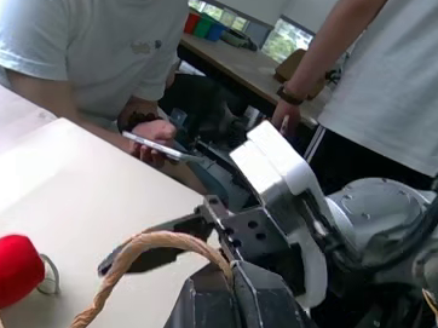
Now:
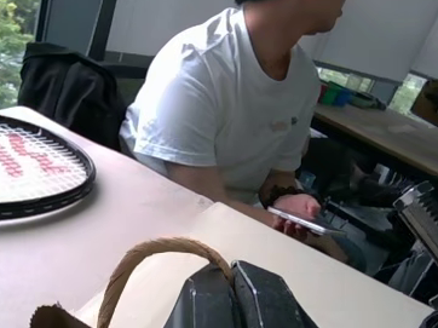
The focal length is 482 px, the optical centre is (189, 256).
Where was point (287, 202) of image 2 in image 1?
[144, 128]
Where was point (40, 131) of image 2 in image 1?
out of view
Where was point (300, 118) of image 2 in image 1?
[165, 42]
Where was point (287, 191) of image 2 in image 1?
[146, 118]
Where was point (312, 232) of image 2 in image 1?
[169, 159]
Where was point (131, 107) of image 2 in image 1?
out of view
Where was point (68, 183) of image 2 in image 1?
out of view
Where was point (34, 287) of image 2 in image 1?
out of view
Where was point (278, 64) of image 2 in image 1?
out of view
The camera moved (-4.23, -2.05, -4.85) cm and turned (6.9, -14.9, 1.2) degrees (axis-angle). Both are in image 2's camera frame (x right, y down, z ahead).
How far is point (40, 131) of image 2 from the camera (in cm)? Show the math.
Same point in image 1: out of view, so can't triangulate
Depth ≈ 67.8 cm
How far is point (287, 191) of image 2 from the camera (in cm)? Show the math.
Same point in image 1: (146, 118)
Lens distortion: small
Without the rotation = (146, 118) rotated by (-6.9, 14.9, -1.2) degrees = (270, 178)
Parallax in x = 270 - 287 = -17 px
Pixels from centre = 270 - 189 = 81 px
Depth = (focal length × move right - pixels from centre × move ahead) / parallax = (482 × (-4.23) - 81 × (-4.85)) / (-17) = (-2038.86 - (-392.85)) / (-17) = -1646.01 / (-17) = 96.8 cm
